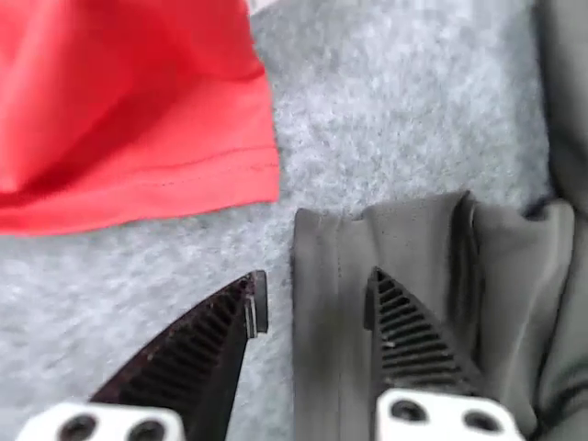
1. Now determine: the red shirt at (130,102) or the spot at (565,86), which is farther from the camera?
the spot at (565,86)
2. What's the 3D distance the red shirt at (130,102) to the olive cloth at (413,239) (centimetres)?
roughly 10.9 centimetres
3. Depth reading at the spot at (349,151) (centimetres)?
roughly 14.8 centimetres
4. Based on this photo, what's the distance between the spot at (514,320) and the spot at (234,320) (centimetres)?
roughly 10.5 centimetres
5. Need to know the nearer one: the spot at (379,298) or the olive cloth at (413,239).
the spot at (379,298)
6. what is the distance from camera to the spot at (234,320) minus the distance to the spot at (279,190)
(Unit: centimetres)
roughly -3.9 centimetres
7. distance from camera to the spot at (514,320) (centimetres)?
roughly 15.0 centimetres
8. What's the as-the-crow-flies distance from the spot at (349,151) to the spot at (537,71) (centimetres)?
roughly 7.7 centimetres
